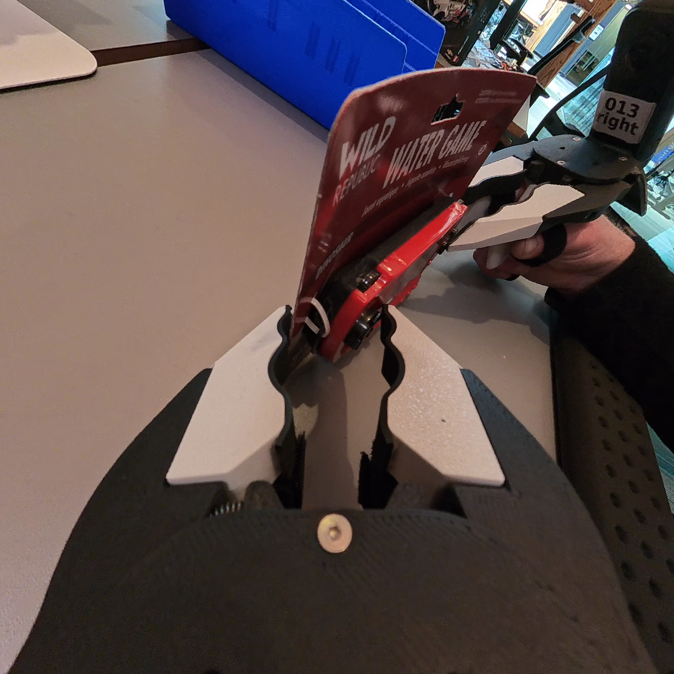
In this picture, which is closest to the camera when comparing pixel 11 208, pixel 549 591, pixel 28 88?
pixel 549 591

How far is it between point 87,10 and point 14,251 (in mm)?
306

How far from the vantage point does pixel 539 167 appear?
9.02 inches

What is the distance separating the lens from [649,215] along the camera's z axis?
142.00 inches

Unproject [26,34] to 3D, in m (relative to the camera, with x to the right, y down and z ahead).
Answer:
(-0.247, -0.240, 0.224)

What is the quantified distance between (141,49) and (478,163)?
347mm

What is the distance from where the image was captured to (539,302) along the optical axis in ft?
1.14

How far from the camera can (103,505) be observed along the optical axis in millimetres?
57

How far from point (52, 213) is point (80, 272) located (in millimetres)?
46

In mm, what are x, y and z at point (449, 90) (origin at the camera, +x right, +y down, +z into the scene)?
(40, -87, 100)

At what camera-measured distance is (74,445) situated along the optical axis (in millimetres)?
125

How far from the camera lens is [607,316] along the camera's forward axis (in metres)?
0.28

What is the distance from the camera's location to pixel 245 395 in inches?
3.23

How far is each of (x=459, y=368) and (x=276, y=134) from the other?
0.32m

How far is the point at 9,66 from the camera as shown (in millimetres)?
203

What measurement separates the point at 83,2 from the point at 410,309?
440 millimetres

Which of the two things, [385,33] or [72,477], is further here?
[385,33]

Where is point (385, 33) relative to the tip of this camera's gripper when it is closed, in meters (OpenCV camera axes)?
(0.043, -0.257, 0.102)

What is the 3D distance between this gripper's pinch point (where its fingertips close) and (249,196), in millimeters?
156

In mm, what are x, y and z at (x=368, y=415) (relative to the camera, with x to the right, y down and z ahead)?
(21, 52, 187)

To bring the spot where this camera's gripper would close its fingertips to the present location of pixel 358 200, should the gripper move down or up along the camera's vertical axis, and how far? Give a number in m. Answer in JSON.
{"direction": "up", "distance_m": 0.031}

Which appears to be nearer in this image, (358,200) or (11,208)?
(358,200)

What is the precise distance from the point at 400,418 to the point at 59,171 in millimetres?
259

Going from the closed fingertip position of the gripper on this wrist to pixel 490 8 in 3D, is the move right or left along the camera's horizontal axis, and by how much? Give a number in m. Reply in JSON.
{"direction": "right", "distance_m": 0.593}

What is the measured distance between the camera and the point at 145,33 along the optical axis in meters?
0.29

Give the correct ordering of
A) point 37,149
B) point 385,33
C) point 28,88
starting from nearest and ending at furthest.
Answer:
point 37,149, point 28,88, point 385,33

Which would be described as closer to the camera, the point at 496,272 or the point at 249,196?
the point at 249,196
